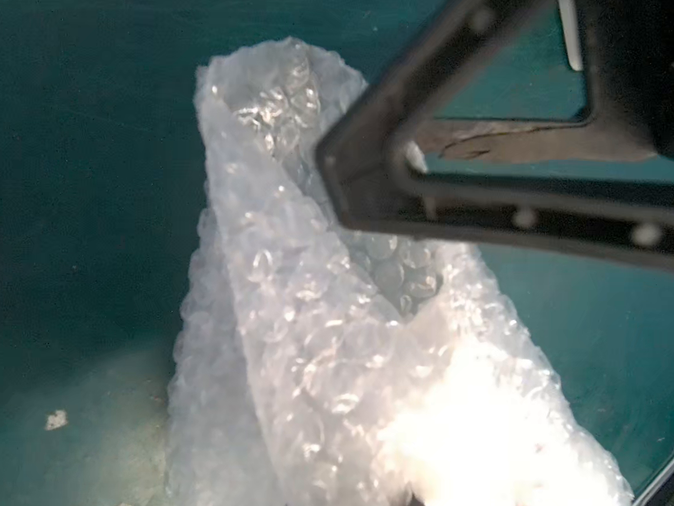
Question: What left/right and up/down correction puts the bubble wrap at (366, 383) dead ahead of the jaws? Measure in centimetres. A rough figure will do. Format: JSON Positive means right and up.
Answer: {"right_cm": 0, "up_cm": 3}

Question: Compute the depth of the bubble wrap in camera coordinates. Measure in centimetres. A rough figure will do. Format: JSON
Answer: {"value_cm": 9}

